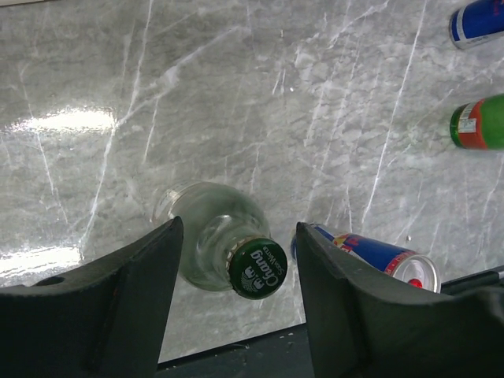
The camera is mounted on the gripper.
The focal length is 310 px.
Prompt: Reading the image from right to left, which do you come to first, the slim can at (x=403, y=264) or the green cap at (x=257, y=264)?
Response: the slim can

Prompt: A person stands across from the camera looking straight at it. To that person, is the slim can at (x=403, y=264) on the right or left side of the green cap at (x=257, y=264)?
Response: left

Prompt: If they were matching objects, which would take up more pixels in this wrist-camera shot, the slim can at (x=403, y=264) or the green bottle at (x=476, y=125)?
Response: the slim can

